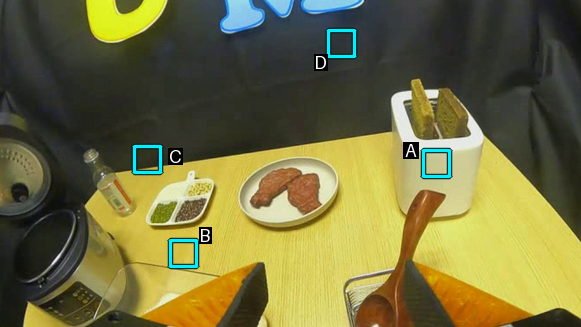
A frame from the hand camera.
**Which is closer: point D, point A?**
point A

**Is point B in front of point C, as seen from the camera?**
Yes

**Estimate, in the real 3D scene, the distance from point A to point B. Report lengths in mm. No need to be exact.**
486

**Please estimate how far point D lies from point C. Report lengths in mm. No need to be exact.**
741

